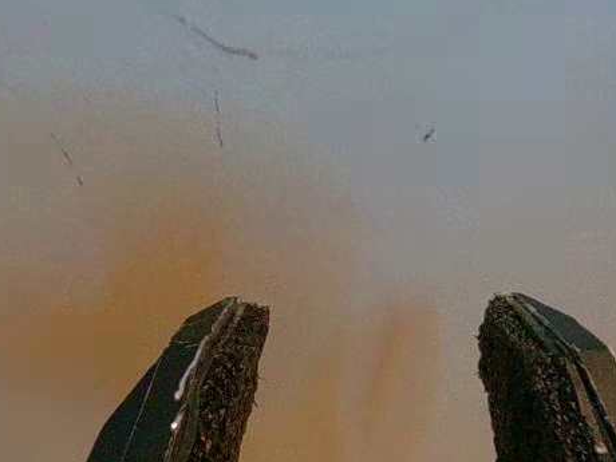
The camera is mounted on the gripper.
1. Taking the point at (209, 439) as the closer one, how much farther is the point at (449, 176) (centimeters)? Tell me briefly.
It's 4.8 centimeters farther away.
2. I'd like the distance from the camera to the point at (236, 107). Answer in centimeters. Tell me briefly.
It's about 11.7 centimeters away.
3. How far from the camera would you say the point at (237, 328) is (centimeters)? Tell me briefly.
Roughly 9.5 centimeters from the viewpoint.
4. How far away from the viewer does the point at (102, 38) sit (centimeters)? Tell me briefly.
10.9 centimeters, roughly.
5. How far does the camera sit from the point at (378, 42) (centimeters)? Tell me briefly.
The point at (378, 42) sits about 11.7 centimeters away.
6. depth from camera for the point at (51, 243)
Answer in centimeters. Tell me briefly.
Approximately 11.7 centimeters.
